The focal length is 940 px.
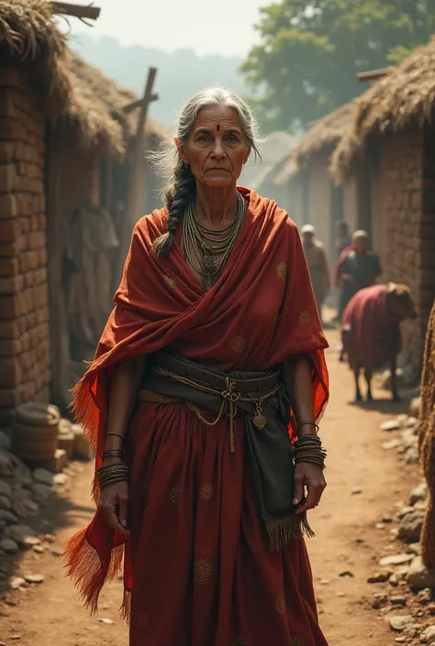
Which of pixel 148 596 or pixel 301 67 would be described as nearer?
pixel 148 596

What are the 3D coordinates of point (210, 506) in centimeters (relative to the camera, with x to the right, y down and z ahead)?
(-2, 55, 282)

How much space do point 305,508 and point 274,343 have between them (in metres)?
0.51

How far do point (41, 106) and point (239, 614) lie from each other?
17.9ft

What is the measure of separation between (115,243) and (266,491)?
26.1ft

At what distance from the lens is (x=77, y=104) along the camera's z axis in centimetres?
785

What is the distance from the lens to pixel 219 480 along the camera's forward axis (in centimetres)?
283

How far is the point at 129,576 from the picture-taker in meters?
3.06

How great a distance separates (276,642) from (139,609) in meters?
0.42

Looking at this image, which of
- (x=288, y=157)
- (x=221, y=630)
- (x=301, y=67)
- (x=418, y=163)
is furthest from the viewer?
(x=301, y=67)

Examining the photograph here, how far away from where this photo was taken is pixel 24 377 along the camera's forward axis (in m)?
6.71

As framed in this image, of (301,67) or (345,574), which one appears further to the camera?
(301,67)

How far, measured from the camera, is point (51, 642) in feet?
13.4

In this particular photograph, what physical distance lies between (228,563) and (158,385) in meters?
0.58

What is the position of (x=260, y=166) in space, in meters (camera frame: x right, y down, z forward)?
(0.14, -0.51, 3.07)

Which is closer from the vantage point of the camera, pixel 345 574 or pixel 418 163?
pixel 345 574

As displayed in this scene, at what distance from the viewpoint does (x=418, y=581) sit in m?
4.48

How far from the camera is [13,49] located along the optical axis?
6051 mm

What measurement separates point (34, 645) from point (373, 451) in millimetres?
3905

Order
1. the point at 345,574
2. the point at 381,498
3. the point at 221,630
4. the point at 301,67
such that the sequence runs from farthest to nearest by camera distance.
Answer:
1. the point at 301,67
2. the point at 381,498
3. the point at 345,574
4. the point at 221,630

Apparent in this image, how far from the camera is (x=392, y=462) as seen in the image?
694cm

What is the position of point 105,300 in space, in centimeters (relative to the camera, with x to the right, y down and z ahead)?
(-132, -27, 1108)

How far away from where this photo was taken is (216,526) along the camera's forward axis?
2805 mm
